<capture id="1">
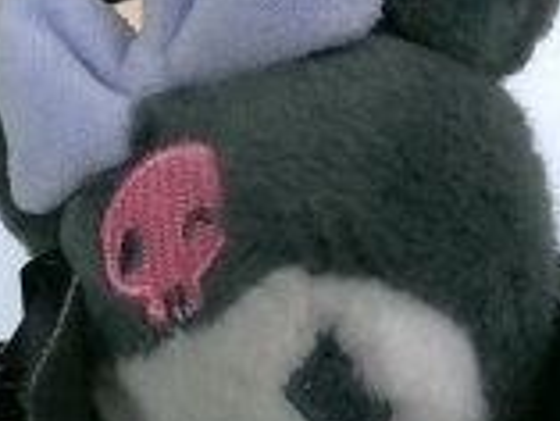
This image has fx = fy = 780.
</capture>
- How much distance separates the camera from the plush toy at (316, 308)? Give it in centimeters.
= 6.1
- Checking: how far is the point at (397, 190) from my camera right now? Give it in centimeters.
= 6.2
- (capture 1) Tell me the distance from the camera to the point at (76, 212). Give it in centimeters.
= 7.4
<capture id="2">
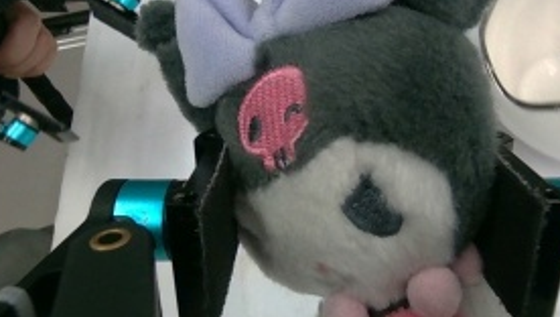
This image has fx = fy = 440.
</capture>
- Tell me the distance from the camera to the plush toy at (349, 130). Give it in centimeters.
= 6.0
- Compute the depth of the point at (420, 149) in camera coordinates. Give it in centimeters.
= 6.1
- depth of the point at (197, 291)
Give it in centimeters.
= 7.3
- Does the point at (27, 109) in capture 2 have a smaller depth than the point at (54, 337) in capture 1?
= No.
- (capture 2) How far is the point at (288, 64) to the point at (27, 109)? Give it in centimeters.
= 23.4
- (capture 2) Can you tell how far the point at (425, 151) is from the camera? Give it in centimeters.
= 6.1
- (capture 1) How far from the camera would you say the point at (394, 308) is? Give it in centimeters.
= 6.2
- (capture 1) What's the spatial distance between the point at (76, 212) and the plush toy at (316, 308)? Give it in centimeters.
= 2.7
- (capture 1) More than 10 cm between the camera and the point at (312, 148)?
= No.
